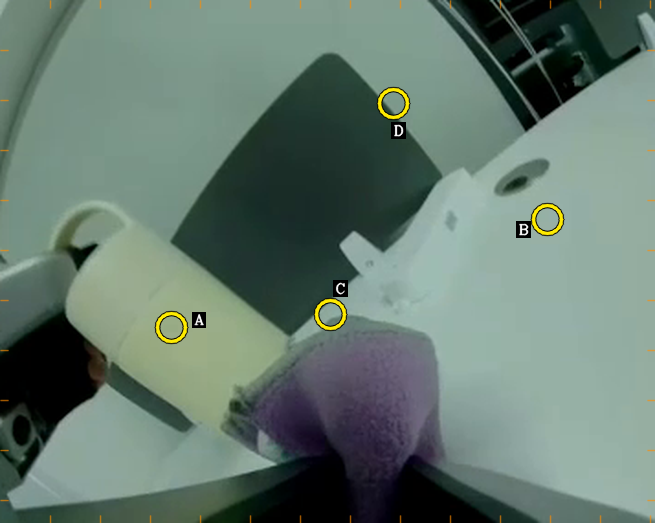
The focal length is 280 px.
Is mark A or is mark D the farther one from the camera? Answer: mark D
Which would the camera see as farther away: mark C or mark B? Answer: mark C
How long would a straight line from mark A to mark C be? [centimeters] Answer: 30.3
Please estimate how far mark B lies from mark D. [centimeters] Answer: 43.8
